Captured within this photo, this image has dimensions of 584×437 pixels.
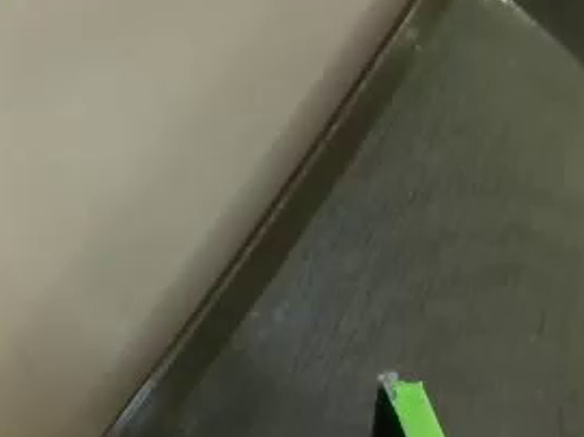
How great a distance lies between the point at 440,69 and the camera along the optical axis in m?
0.287

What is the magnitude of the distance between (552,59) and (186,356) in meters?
0.192

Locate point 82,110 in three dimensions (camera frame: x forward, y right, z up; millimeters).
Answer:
(250, -69, 36)

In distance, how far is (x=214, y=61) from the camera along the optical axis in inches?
10.49

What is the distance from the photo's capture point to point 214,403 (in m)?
0.246

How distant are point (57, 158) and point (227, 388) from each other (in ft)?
0.307

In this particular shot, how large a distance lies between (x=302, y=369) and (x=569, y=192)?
5.13 inches

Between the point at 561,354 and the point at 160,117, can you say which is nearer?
the point at 160,117

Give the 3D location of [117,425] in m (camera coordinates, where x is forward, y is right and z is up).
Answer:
(0.211, -0.048, -0.059)

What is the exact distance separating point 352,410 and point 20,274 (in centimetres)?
11.9

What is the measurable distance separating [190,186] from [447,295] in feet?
0.327

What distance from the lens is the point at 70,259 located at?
9.58 inches

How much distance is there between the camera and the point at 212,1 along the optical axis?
0.883ft

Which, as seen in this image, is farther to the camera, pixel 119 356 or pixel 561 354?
pixel 561 354

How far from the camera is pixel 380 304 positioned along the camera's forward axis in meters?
0.268

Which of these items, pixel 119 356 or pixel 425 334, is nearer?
pixel 119 356

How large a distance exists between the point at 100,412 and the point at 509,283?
6.08 inches

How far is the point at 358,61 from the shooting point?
0.284 metres

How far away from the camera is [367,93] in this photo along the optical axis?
0.250 meters

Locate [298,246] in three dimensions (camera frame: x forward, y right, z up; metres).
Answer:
(0.261, 0.002, -0.009)

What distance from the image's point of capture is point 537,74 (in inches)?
11.91
